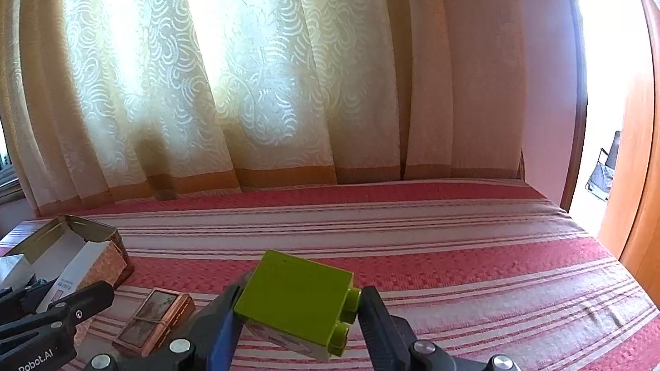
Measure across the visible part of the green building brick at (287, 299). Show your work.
Real size: about 4.4 cm
Edge pixels: (245, 285), (352, 322)
Size in the image = sqrt((352 - 245)^2 + (322 - 285)^2) = 113 px
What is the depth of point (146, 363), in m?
0.067
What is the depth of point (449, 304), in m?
0.199
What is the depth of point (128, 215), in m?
0.408
